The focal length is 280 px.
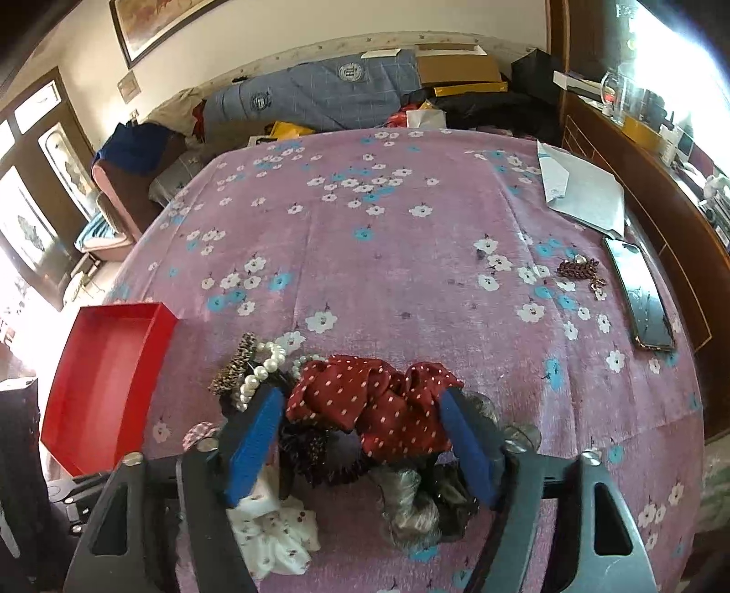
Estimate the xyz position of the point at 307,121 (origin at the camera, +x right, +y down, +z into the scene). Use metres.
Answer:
(-0.286, -1.050, 1.236)

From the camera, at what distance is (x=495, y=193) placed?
31.6 centimetres

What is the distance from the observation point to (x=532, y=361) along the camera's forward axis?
0.197 m

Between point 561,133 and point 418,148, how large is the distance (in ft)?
3.038

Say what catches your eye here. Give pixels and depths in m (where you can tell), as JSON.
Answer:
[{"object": "white envelope", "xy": [584, 191], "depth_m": 0.290}, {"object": "grey scrunchie", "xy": [411, 501], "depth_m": 0.126}, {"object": "phone", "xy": [643, 297]}, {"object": "small dark trinket", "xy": [579, 269], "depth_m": 0.232}, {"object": "red polka-dot scrunchie", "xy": [374, 401], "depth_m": 0.128}]

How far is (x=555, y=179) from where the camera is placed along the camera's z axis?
0.308 metres

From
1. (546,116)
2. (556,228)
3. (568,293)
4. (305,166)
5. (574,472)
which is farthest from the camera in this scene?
(546,116)

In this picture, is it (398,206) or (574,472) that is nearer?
(574,472)

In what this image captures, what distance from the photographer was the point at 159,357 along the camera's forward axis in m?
0.248

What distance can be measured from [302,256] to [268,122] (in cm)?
150.3

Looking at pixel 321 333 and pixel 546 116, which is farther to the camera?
pixel 546 116

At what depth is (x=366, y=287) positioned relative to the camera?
0.867 ft

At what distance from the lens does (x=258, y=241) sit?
33.1 centimetres

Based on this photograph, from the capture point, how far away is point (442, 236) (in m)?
0.286

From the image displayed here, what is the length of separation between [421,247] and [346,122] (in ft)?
4.327

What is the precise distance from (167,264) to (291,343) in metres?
0.274

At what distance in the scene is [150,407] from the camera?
0.732 feet

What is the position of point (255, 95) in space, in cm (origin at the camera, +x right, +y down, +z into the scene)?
(-62.5, -130.8, 120.2)
